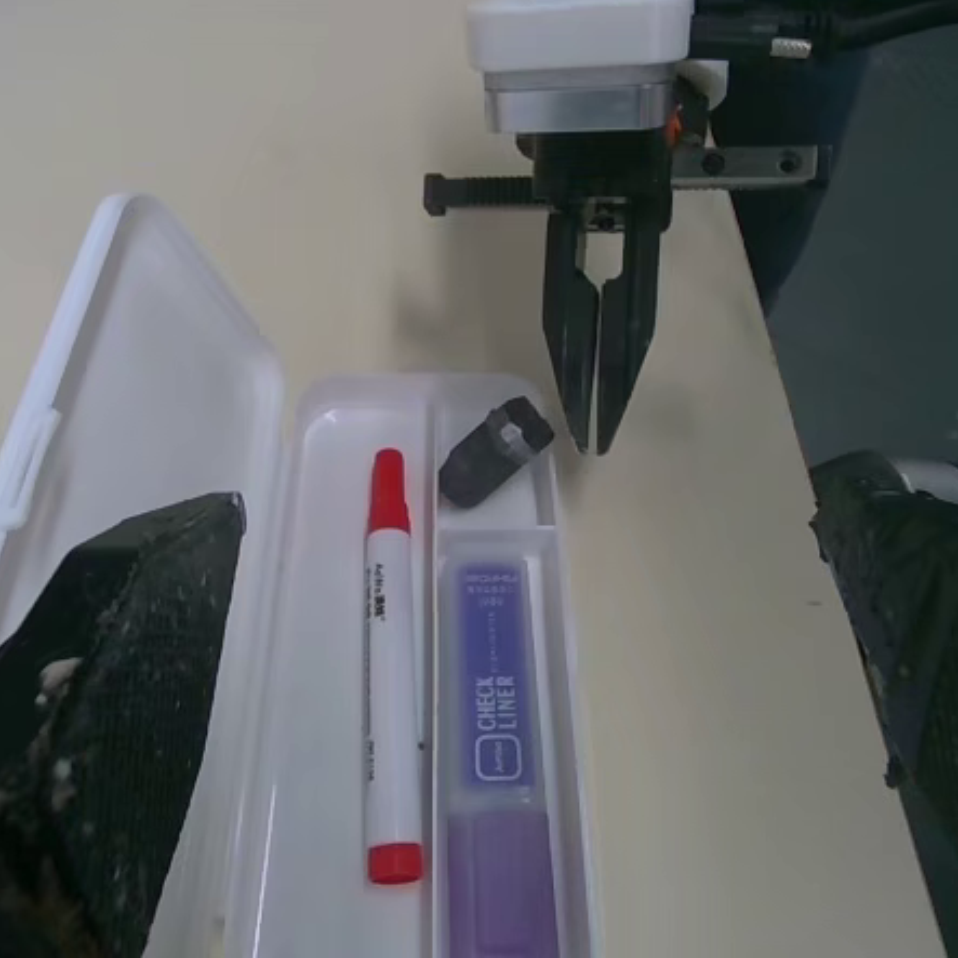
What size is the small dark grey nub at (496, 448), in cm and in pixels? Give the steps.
Real size ≈ 4.1 cm
Edges: (442, 496), (538, 412)
Size in the image = √((538 − 442)² + (496 − 412)²) = 128 px
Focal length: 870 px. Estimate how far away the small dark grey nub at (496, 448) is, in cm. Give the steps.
Depth = focal length × real size ÷ size in the image = 870 × 4.1 ÷ 128 = 27.9 cm
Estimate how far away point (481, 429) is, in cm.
27.8
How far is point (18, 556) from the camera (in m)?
0.166
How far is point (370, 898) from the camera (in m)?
0.215
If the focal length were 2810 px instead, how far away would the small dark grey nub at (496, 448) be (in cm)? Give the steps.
Depth = focal length × real size ÷ size in the image = 2810 × 4.1 ÷ 128 = 90.0 cm
